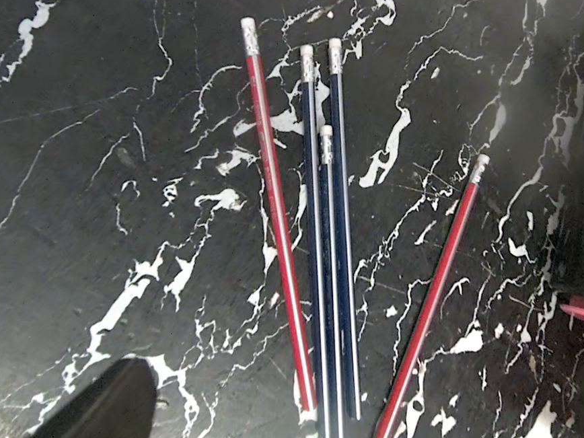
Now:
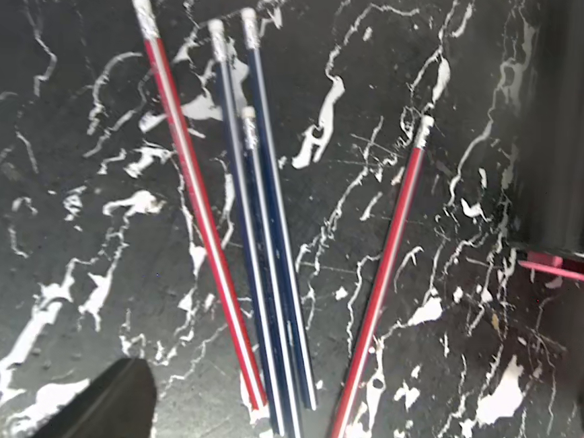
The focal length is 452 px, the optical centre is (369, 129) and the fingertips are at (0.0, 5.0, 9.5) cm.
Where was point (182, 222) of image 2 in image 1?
[258, 222]
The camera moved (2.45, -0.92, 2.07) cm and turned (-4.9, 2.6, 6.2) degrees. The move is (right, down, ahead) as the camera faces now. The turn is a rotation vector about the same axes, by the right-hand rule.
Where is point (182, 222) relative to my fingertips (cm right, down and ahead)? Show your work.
Same point in image 1: (258, 222)
Lens distortion: small
Without the rotation = (258, 222) rotated by (4.9, -2.6, -6.2) degrees = (246, 196)
Shift in x = 246 - 182 = 64 px
Pixels from centre = 246 - 369 = -123 px
Depth = (focal length * move right - pixels from centre * move ahead) / shift = (452 * 2.45 - (-123) * 2.07) / 64 = (1107.4 - (-254.61)) / 64 = 1362.01 / 64 = 21.3 cm
Right of the camera ~ -8.8 cm
Down from the camera ~ 4.1 cm
From the fingertips = (right, down, depth) - fingertips = (-8.8, 4.1, 21.3) - (0.0, 5.0, 9.5) = (-8.8, -0.9, 11.8) cm
Between the fingers? no
